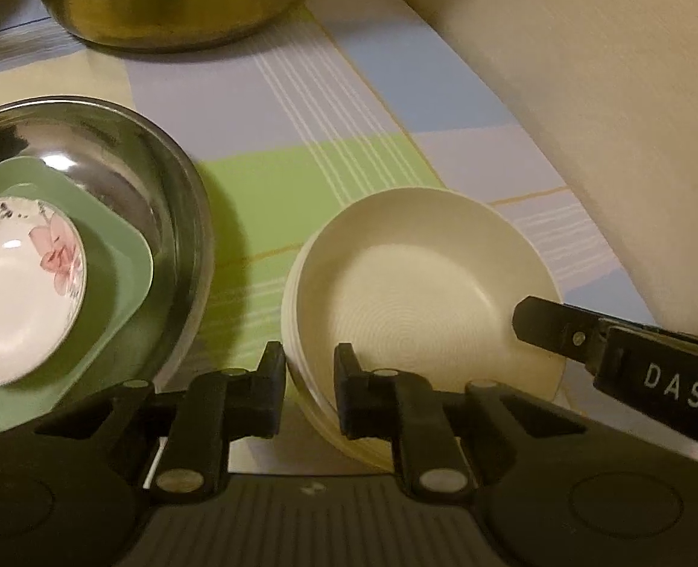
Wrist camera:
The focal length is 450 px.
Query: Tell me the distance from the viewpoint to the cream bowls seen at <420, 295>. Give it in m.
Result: Approx. 0.198 m
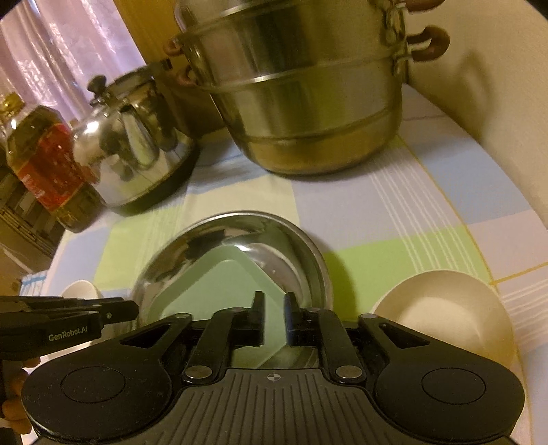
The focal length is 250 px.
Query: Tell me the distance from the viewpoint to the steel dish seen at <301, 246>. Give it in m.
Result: Approx. 0.225 m
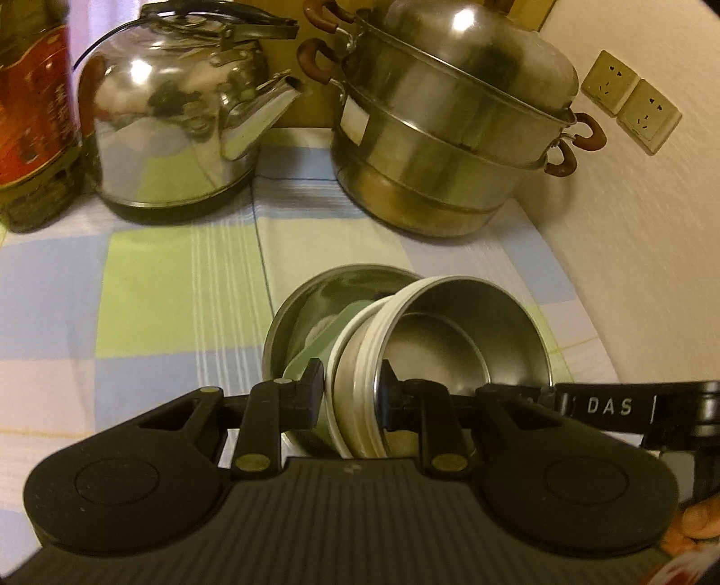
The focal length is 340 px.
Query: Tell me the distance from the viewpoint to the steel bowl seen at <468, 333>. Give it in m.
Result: Approx. 0.187 m
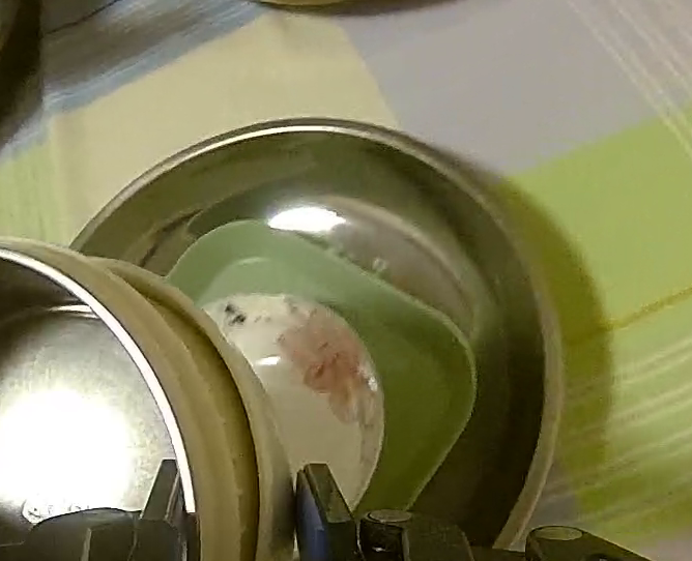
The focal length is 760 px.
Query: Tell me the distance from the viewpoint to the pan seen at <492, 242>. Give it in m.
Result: Approx. 0.261 m
